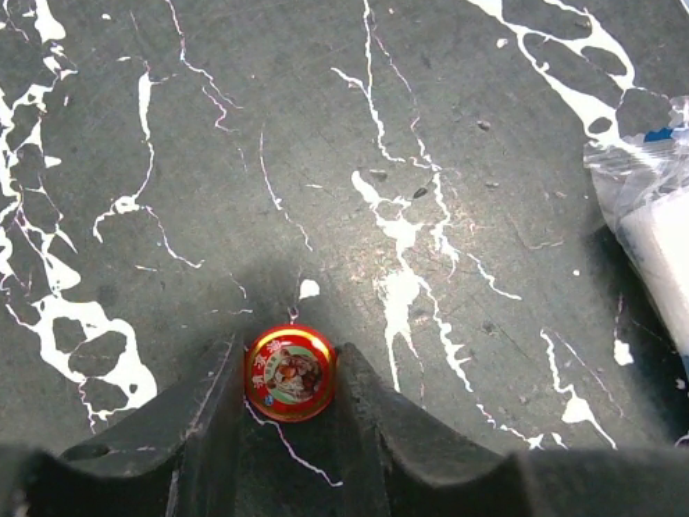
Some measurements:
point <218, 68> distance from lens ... 16 cm.
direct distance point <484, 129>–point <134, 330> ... 12 cm.
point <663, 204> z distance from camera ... 14 cm.
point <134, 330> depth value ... 15 cm.
